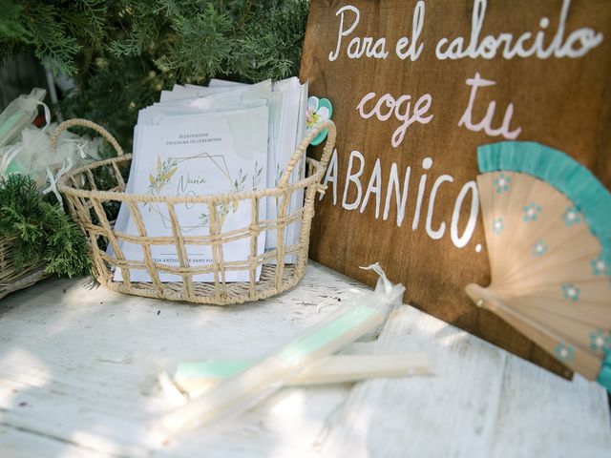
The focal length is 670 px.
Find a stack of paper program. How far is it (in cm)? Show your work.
Location: (213, 166)
Opposite edges: (133, 281), (289, 78)
Apparent size = √((289 − 133)² + (281 − 78)²) = 256 px
Real size ≈ 32.9 cm
Distance from the camera = focal length × real size ÷ apparent size = 670 × 32.9 ÷ 256 = 86.1 cm
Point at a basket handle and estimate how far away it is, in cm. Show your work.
Location: (90, 126)
Opposite edges: (55, 129), (115, 138)
Apparent size = √((115 − 55)² + (138 − 129)²) = 61 px
Real size ≈ 7.8 cm
Distance from the camera = focal length × real size ÷ apparent size = 670 × 7.8 ÷ 61 = 85.7 cm
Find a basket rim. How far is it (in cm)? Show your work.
Location: (179, 199)
Opposite edges: (57, 186), (319, 180)
Apparent size = √((319 − 57)² + (186 − 180)²) = 262 px
Real size ≈ 29.7 cm
Distance from the camera = focal length × real size ÷ apparent size = 670 × 29.7 ÷ 262 = 76.0 cm
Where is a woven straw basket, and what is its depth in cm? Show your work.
Location: (216, 239)
Opposite edges: (73, 217), (307, 236)
Apparent size = √((307 − 73)² + (236 − 217)²) = 235 px
Real size ≈ 27.9 cm
Distance from the camera = focal length × real size ÷ apparent size = 670 × 27.9 ÷ 235 = 79.5 cm
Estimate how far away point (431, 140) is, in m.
0.746
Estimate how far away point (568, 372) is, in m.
0.662
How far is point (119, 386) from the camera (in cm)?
67.2
